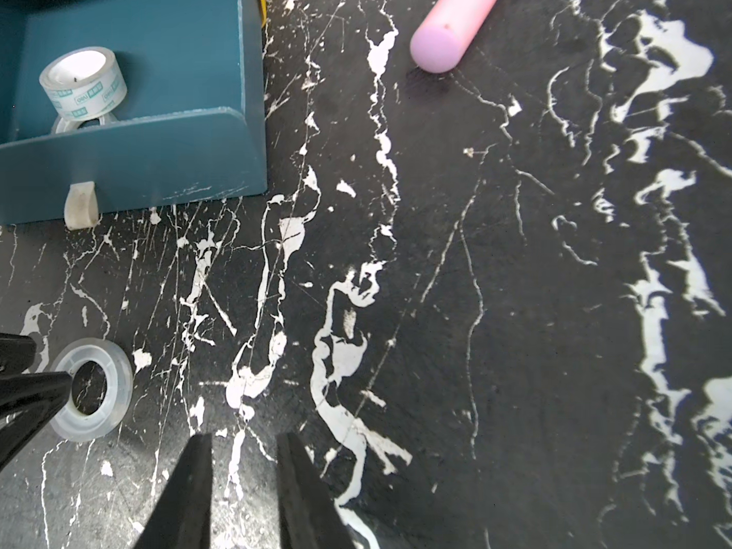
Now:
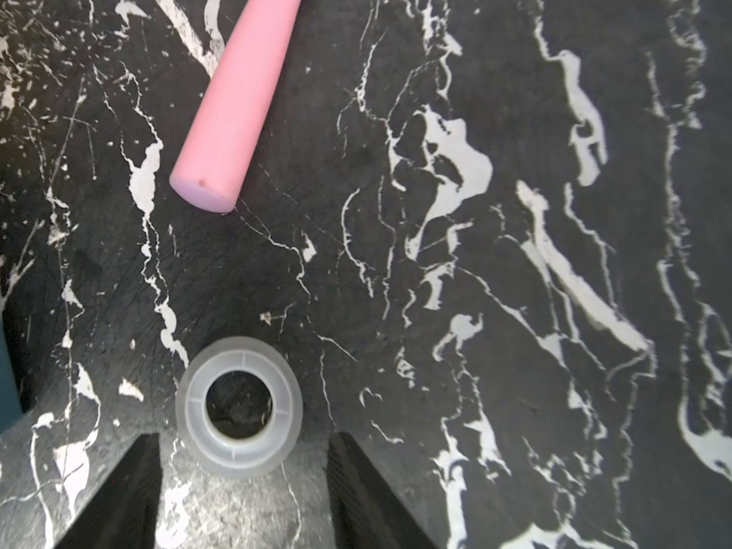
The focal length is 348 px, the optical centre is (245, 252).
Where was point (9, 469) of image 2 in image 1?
[245, 227]
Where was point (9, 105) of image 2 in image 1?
[290, 7]
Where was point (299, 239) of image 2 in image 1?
[506, 99]
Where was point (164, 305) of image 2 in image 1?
[382, 134]
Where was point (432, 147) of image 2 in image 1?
[647, 40]
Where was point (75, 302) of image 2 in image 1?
[314, 126]
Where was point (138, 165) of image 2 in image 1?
[376, 44]
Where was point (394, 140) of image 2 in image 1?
[606, 35]
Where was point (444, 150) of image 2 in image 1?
[659, 43]
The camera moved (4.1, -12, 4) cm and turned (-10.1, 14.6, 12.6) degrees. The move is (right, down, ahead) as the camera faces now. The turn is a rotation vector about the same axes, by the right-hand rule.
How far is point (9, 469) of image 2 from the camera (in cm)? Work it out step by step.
Match in image 1: (245, 227)
Lens distortion: small, but non-square pixels can throw off triangulation
Depth by eye ≈ 13.8 cm
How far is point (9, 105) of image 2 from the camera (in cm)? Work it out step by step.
Match in image 1: (290, 7)
Lens distortion: small, but non-square pixels can throw off triangulation
Depth by eye ≈ 14.8 cm
